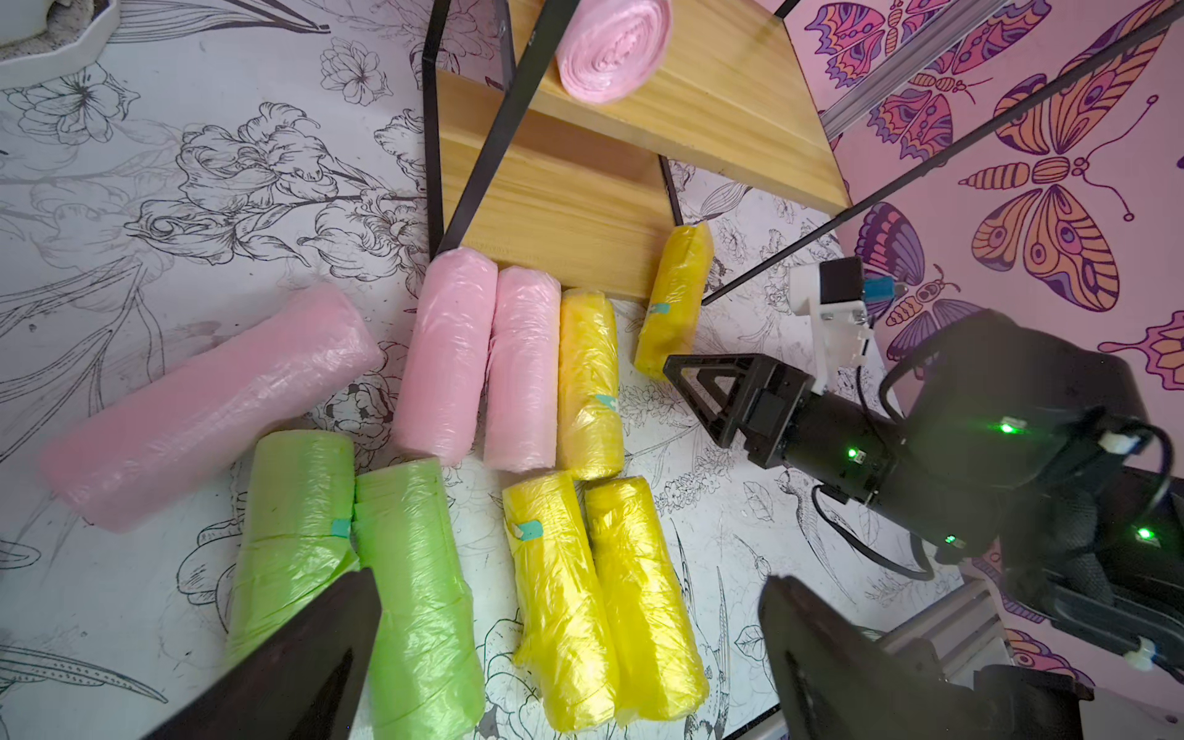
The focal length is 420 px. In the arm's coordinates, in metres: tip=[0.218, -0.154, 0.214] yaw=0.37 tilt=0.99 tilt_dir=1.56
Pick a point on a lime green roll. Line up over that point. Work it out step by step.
Lime green roll: at (293, 553)
Spot straight below the gripper: (426, 576)
Gap right in the picture ≈ -0.063 m
Gap up in the picture ≈ 0.010 m
Picture right, in the arm's axes = (cos(yaw), sin(yaw)) = (cos(0.37), sin(0.37)) = (0.932, 0.362)
Picture up, in the arm's axes = (-sin(yaw), cos(yaw)) = (-0.362, 0.932)
Move = gap right · picture right + gap up · picture up = -0.063 · (0.932, 0.362) + 0.010 · (-0.362, 0.932) = (-0.062, -0.013) m
New position = tip + move = (0.218, -0.154) + (-0.062, -0.013) = (0.156, -0.167) m
Distance to move = √((-0.062)² + (-0.013)²) = 0.063 m
Lined up before moving (within 0.02 m)? 0.063 ≥ 0.02, so no
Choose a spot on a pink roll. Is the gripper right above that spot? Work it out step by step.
Pink roll: at (133, 458)
Spot straight below the gripper: (426, 576)
Gap right in the picture ≈ -0.133 m
Gap up in the picture ≈ 0.047 m
Picture right, in the arm's axes = (cos(yaw), sin(yaw)) = (cos(0.37), sin(0.37)) = (0.932, 0.362)
Picture up, in the arm's axes = (-sin(yaw), cos(yaw)) = (-0.362, 0.932)
Move = gap right · picture right + gap up · picture up = -0.133 · (0.932, 0.362) + 0.047 · (-0.362, 0.932) = (-0.141, -0.004) m
New position = tip + move = (0.218, -0.154) + (-0.141, -0.004) = (0.077, -0.158) m
Distance to move = √((-0.141)² + (-0.004)²) = 0.141 m
Lined up (within 0.02 m)? 0.141 ≥ 0.02, so no
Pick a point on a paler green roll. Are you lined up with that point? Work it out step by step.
Paler green roll: at (425, 666)
Spot straight below the gripper: (426, 576)
Gap right in the picture ≈ 0.005 m
Gap up in the picture ≈ -0.039 m
Picture right, in the arm's axes = (cos(yaw), sin(yaw)) = (cos(0.37), sin(0.37)) = (0.932, 0.362)
Picture up, in the arm's axes = (-sin(yaw), cos(yaw)) = (-0.362, 0.932)
Move = gap right · picture right + gap up · picture up = 0.005 · (0.932, 0.362) + (-0.039) · (-0.362, 0.932) = (0.019, -0.035) m
New position = tip + move = (0.218, -0.154) + (0.019, -0.035) = (0.237, -0.189) m
Distance to move = √(0.019² + (-0.035)²) = 0.040 m
Lined up (within 0.02 m)? 0.040 ≥ 0.02, so no
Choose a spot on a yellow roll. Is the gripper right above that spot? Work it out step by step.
Yellow roll: at (565, 651)
Spot straight below the gripper: (426, 576)
Gap right in the picture ≈ 0.088 m
Gap up in the picture ≈ -0.039 m
Picture right, in the arm's axes = (cos(yaw), sin(yaw)) = (cos(0.37), sin(0.37)) = (0.932, 0.362)
Picture up, in the arm's axes = (-sin(yaw), cos(yaw)) = (-0.362, 0.932)
Move = gap right · picture right + gap up · picture up = 0.088 · (0.932, 0.362) + (-0.039) · (-0.362, 0.932) = (0.096, -0.004) m
New position = tip + move = (0.218, -0.154) + (0.096, -0.004) = (0.314, -0.158) m
Distance to move = √(0.096² + (-0.004)²) = 0.096 m
Lined up (within 0.02 m)? 0.096 ≥ 0.02, so no
